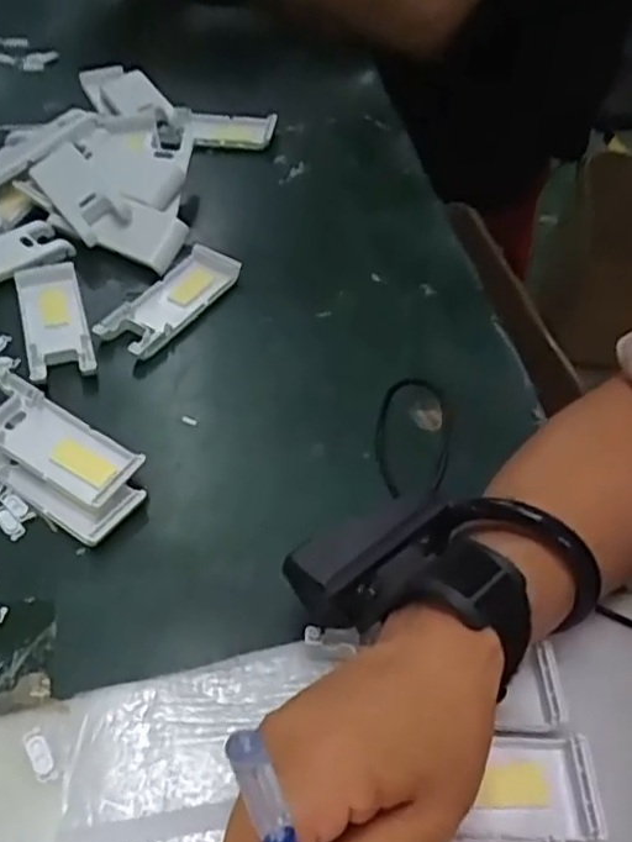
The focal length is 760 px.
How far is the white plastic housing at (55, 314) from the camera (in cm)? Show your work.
Endpoints: (67, 260), (85, 376)
Real size ≈ 7.5 cm
Apparent size = √((85 − 67)² + (376 − 260)²) = 117 px
Depth = focal length × real size ÷ apparent size = 760 × 7.5 ÷ 117 = 48.7 cm
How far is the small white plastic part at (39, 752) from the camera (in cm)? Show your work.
Endpoints: (32, 729), (51, 780)
Real size ≈ 2.2 cm
Apparent size = √((51 − 32)² + (780 − 729)²) = 54 px
Depth = focal length × real size ÷ apparent size = 760 × 2.2 ÷ 54 = 31.0 cm
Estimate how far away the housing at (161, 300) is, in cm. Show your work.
Endpoints: (101, 342), (215, 250)
Real size ≈ 9.4 cm
Apparent size = √((215 − 101)² + (342 − 250)²) = 146 px
Depth = focal length × real size ÷ apparent size = 760 × 9.4 ÷ 146 = 48.9 cm
